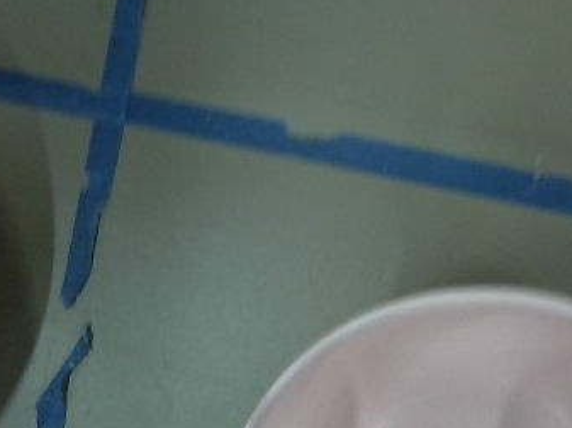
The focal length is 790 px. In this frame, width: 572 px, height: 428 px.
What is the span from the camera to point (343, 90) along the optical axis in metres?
0.230

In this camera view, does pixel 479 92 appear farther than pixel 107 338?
No

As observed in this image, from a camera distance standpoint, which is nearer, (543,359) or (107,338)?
(543,359)

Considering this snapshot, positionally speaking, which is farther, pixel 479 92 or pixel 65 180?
pixel 65 180

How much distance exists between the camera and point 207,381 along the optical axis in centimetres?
24.1

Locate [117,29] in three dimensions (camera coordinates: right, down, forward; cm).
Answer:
(-5.1, -5.6, 24.0)

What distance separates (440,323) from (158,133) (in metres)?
0.100

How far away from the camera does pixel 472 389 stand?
22.1 centimetres

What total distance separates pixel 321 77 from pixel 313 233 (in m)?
0.046

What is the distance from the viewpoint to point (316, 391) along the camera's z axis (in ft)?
0.706

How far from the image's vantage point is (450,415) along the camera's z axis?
0.739ft

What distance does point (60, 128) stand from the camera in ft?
0.803

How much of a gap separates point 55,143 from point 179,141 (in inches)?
1.59

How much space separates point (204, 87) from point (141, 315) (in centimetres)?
7.3

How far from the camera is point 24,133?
0.247m

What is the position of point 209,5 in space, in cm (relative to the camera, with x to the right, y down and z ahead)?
(-2.3, -6.2, 23.5)

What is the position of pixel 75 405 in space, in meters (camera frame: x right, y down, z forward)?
(-0.067, 0.061, 0.248)

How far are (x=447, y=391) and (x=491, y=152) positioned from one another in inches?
2.69

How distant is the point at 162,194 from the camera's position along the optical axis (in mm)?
240

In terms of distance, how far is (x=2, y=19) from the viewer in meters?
0.246

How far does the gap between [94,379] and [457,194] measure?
0.125 m
